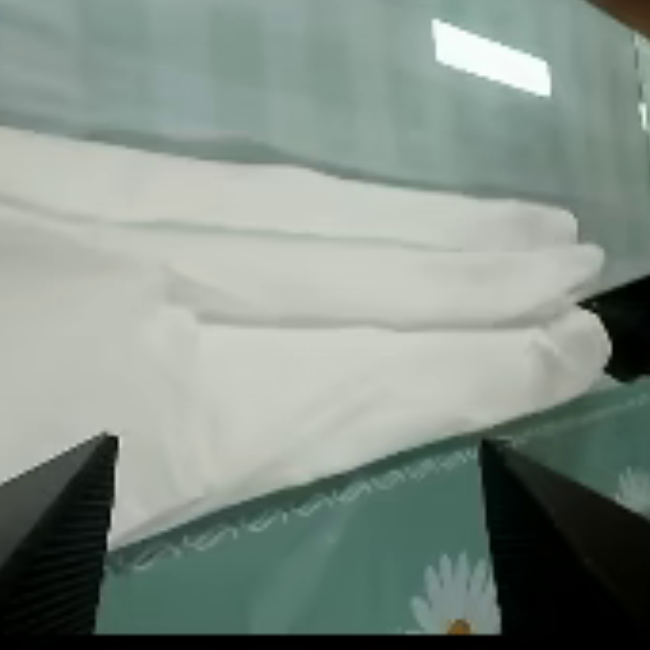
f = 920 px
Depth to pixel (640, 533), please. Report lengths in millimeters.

93 mm

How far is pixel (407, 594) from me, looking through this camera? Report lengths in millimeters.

502 mm

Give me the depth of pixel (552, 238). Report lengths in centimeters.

72.7 cm

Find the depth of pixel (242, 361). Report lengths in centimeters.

42.3 cm

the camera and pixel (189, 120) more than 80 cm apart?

No

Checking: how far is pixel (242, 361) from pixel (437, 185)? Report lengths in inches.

8.9 in

